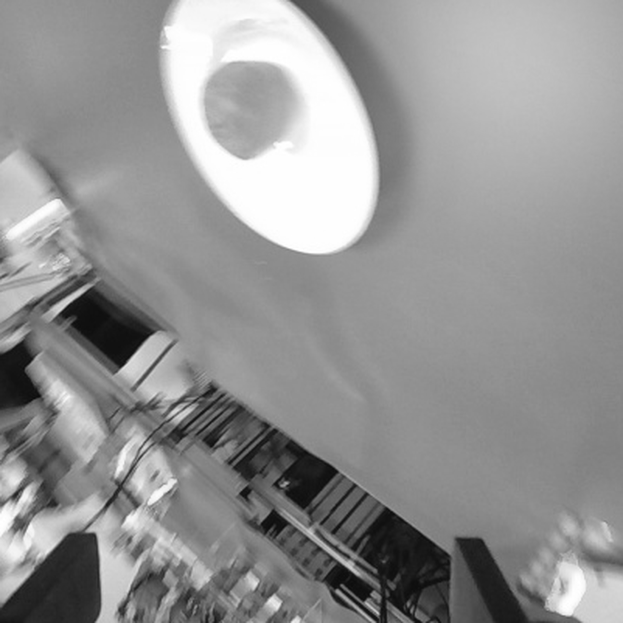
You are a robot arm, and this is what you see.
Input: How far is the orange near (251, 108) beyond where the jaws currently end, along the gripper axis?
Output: 30.4 cm
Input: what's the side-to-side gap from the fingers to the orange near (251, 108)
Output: 3.8 cm to the left
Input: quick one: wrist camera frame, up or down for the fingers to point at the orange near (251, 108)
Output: up
